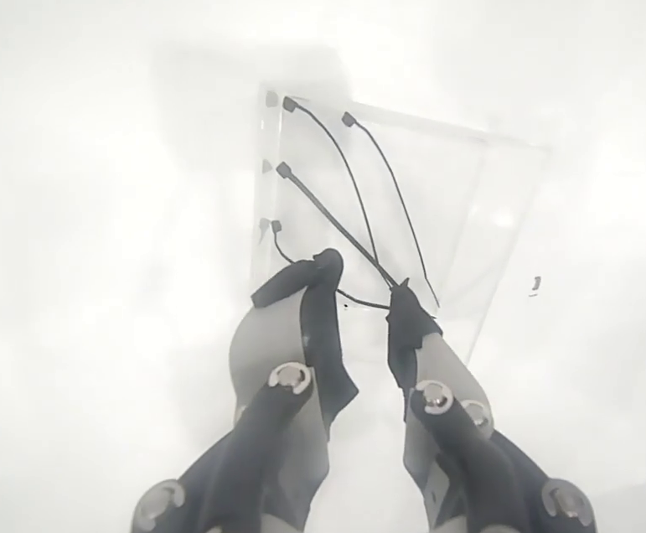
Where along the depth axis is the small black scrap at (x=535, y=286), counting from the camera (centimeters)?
~18.3 centimeters

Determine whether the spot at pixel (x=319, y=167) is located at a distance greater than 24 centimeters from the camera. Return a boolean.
false

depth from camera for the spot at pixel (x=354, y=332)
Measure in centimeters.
~19.4 centimeters

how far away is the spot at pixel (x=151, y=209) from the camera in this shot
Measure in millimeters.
~172 millimeters

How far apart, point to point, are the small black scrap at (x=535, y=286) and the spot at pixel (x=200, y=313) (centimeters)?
~17.1 centimeters

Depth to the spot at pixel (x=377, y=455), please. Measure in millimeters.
~231 millimeters

